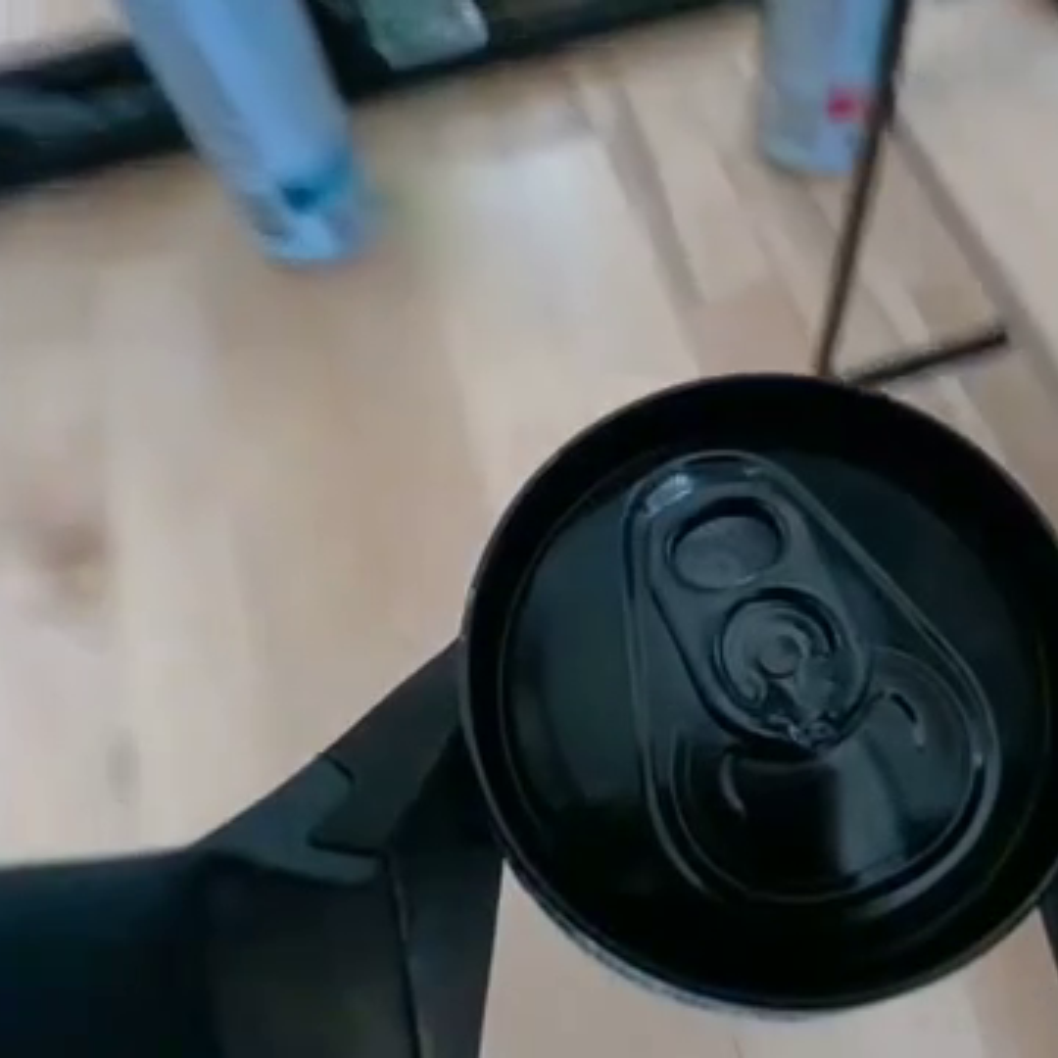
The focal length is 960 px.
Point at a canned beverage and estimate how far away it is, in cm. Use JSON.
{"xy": [230, 48], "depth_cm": 33.7}
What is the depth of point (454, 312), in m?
0.410
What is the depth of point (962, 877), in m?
0.080
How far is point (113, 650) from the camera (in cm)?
34.6
